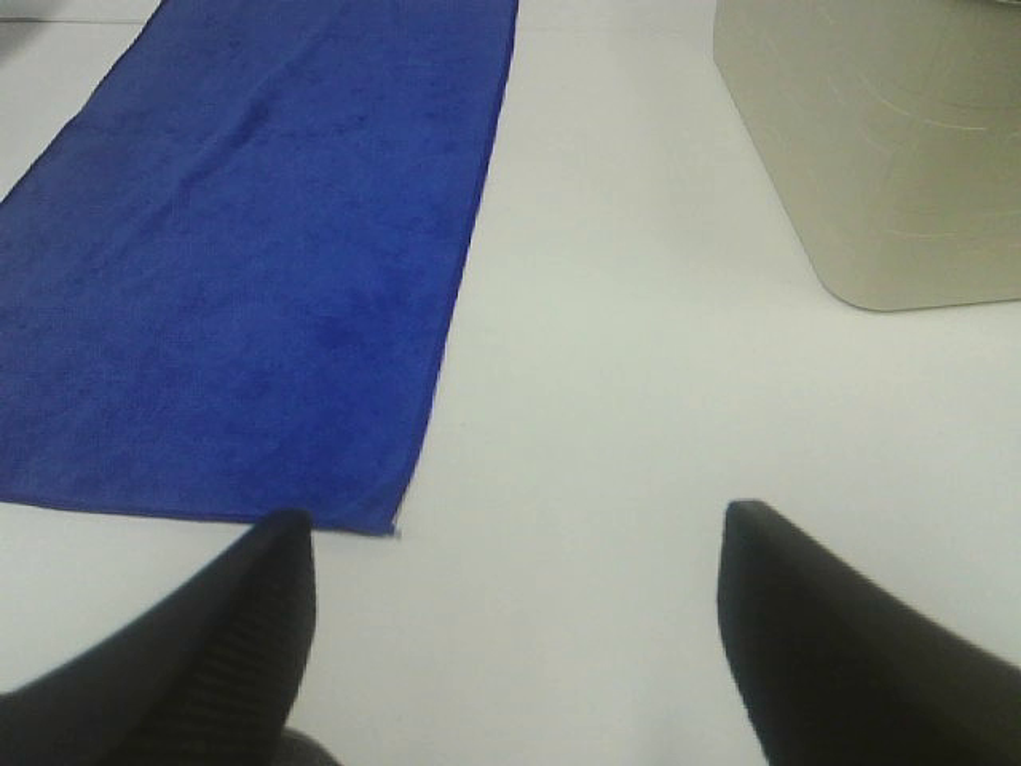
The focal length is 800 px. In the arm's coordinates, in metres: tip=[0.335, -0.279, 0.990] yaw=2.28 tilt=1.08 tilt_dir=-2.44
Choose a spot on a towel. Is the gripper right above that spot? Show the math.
Towel: pixel (256, 272)
Spot straight below the gripper: below the picture
Gap right in the picture ≈ -0.143 m
Gap up in the picture ≈ 0.302 m
Picture right, in the arm's axes = (cos(yaw), sin(yaw)) = (cos(2.28), sin(2.28)) = (-0.651, 0.759)
Picture up, in the arm's axes = (-sin(yaw), cos(yaw)) = (-0.759, -0.651)
Move = gap right × picture right + gap up × picture up = -0.143 × (-0.651, 0.759) + 0.302 × (-0.759, -0.651) = (-0.136, -0.305) m
Target = tip + move = (0.335, -0.279) + (-0.136, -0.305) = (0.199, -0.584) m
Distance to move = √((-0.136)² + (-0.305)²) = 0.334 m
Lined up (within 0.02 m)? 0.334 ≥ 0.02, so no
